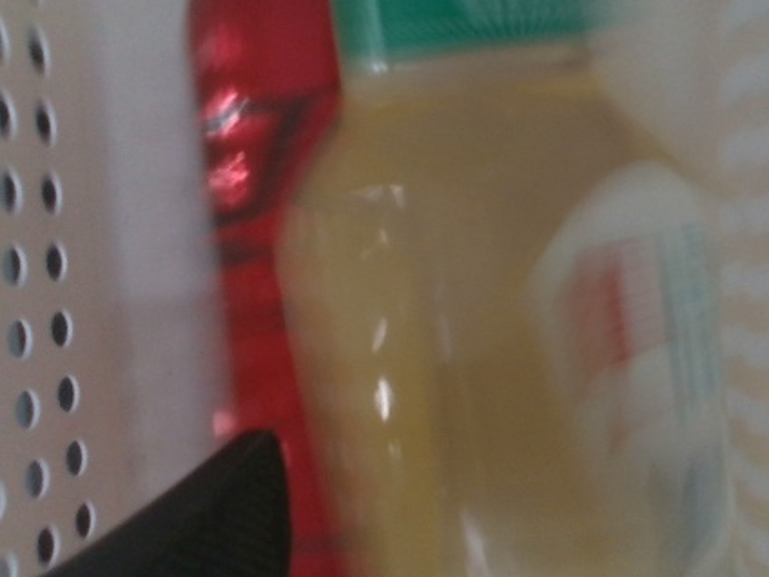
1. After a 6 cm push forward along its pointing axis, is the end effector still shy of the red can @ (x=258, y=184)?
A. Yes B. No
A
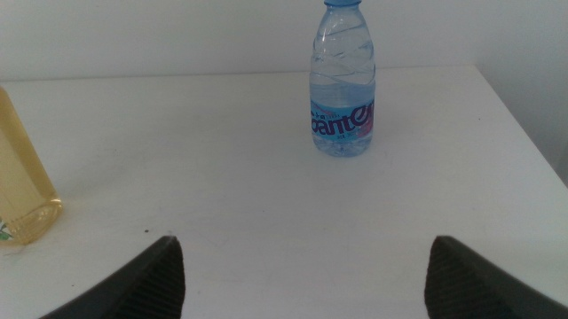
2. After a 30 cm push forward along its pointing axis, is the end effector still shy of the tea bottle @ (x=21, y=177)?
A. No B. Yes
A
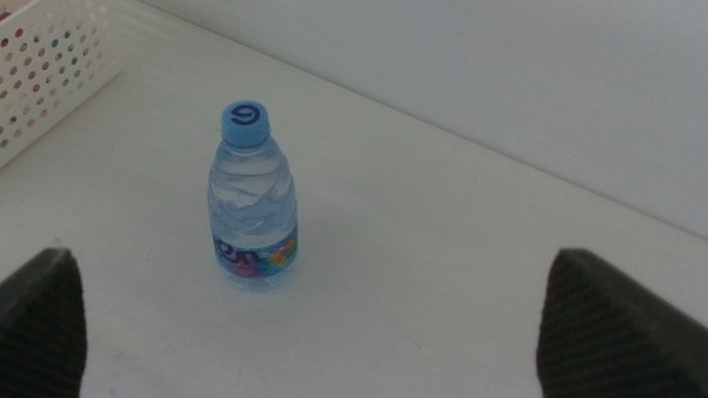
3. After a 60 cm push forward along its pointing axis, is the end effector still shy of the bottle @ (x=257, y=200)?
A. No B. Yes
A
